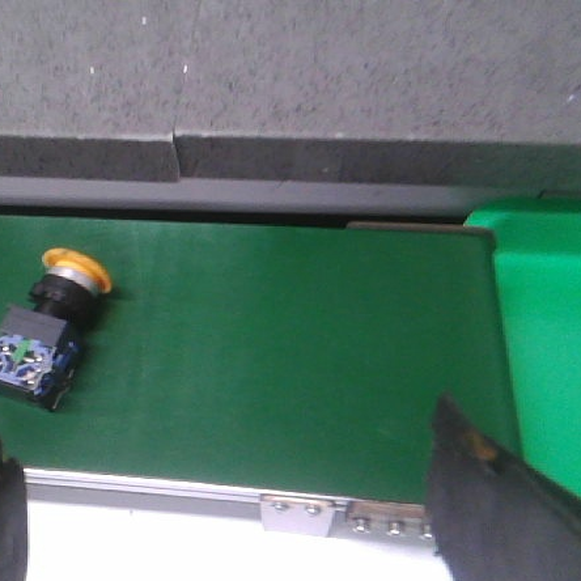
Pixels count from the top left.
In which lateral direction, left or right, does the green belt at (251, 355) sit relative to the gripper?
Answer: right
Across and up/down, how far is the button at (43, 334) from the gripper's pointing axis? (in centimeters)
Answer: 8.0 centimeters to the left, then 4.9 centimeters down
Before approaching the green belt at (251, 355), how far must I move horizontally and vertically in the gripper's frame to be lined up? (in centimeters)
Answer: 1.8 centimeters to the right, then 6.9 centimeters down
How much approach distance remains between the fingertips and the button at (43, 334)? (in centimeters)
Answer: 17.4 centimeters
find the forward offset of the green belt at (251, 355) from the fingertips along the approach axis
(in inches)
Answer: 7.7 inches
